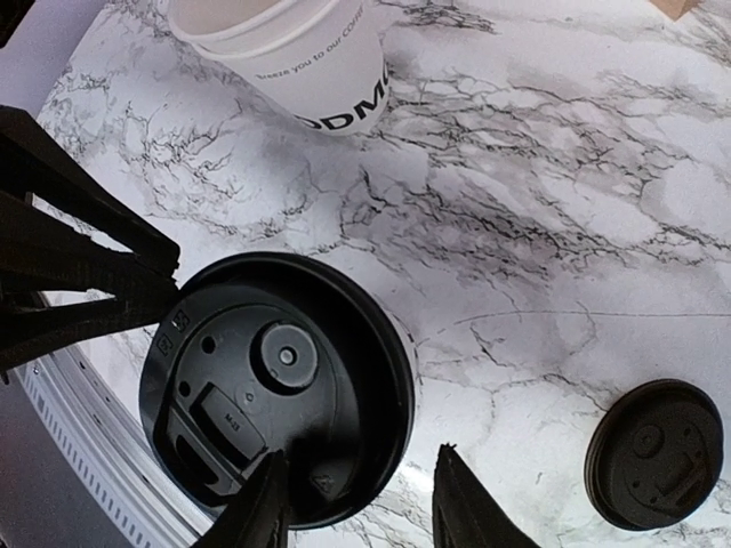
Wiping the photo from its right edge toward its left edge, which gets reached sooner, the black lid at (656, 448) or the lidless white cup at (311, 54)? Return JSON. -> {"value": "the black lid"}
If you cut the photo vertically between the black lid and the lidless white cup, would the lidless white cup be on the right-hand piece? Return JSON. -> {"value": "no"}
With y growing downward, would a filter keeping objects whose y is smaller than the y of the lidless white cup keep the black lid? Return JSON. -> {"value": "no"}
